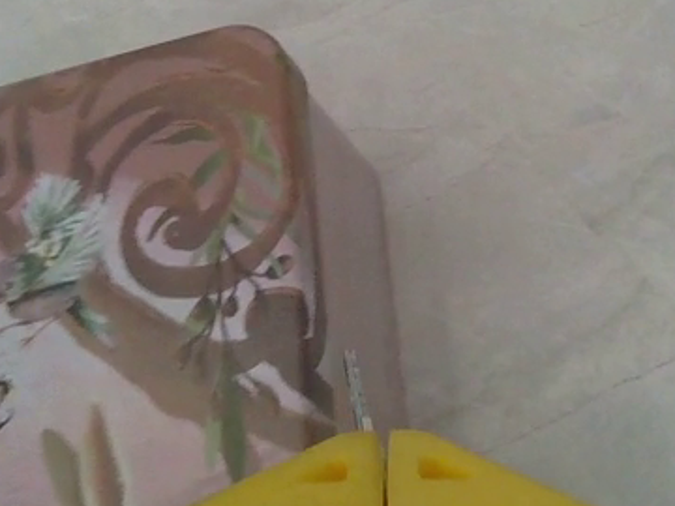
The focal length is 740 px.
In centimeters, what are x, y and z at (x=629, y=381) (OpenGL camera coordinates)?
(7.9, -3.5, -19.9)

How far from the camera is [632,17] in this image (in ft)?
0.72

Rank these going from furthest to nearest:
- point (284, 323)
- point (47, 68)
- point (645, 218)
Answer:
point (47, 68) > point (645, 218) > point (284, 323)

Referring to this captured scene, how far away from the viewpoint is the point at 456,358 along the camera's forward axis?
216 mm

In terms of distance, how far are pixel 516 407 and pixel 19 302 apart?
13.4 cm

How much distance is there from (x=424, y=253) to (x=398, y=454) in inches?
5.67

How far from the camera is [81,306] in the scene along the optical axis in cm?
12.9

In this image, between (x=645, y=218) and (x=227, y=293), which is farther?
(x=645, y=218)

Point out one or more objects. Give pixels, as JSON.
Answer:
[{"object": "key", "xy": [359, 390]}]

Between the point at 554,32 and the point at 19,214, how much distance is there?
168 mm

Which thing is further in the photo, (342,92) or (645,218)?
(342,92)

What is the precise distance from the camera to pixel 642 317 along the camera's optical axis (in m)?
0.20

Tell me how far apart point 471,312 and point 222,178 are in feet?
0.37

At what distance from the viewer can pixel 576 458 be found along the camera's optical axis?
20.0cm

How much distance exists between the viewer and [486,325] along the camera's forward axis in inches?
8.47

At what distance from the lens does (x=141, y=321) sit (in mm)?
125

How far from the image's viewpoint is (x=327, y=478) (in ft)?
0.27

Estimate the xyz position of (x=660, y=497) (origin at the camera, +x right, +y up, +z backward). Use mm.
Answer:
(84, -63, -191)
